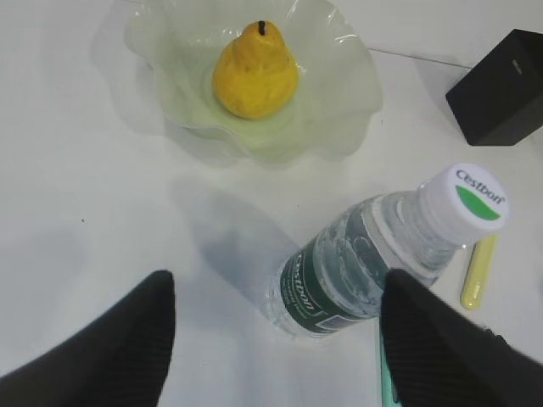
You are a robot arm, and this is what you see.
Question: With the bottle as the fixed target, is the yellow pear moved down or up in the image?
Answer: Down

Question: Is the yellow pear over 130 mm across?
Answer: Nope

